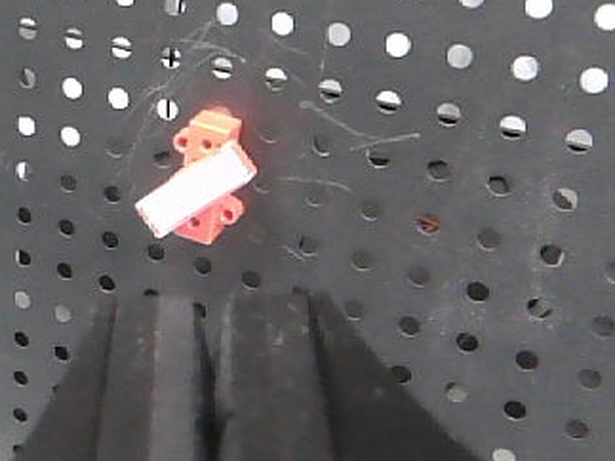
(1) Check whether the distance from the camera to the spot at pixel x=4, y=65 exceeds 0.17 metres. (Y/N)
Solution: Y
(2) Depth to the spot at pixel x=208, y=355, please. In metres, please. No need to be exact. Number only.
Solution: 0.10
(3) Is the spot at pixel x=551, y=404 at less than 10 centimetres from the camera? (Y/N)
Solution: N
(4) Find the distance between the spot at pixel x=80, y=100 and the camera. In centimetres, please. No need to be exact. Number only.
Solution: 28
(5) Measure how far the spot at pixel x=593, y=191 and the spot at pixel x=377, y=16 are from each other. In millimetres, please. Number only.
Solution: 69
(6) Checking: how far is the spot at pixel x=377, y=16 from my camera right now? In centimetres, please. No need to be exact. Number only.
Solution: 24
